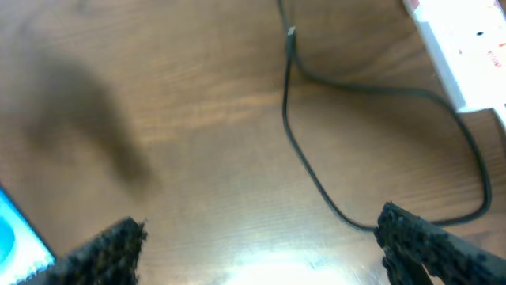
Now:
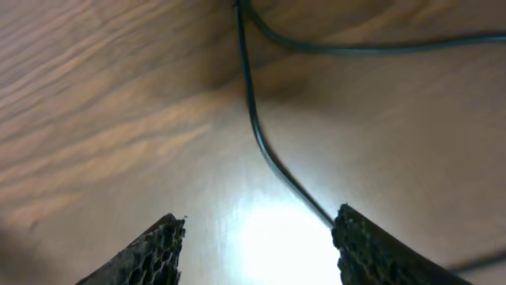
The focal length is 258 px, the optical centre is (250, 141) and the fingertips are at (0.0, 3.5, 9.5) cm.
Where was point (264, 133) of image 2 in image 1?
[288, 121]
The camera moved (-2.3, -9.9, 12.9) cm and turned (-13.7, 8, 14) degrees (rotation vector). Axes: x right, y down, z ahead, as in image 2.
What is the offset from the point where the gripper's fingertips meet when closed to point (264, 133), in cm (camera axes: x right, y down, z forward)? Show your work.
Same point in image 1: (288, 121)
Lens distortion: small
Corrected for the turn = (288, 121) rotated by (13.7, -8, -14) degrees = (239, 53)
Shift in y = 53 - 133 = -80 px
Pixels from centre = 53 - 141 = -88 px
Depth = (focal length * move down - pixels from centre * move ahead) / shift = (258 * (-9.9) - (-88) * 12.9) / (-80) = (-2554.2 - (-1135.2)) / (-80) = -1419 / (-80) = 17.7 cm
Right of the camera = (x - centre x) * depth / focal length = (264 - 250) * 17.7 / 258 = 1.0 cm
Down from the camera = (y - centre y) * depth / focal length = (133 - 141) * 17.7 / 258 = -0.5 cm
From the fingertips = (right, down, depth) - fingertips = (1.0, -0.5, 17.7) - (0.0, 3.5, 9.5) = (1.0, -4.0, 8.2) cm
If I closed now, would that point be between the fingertips? no
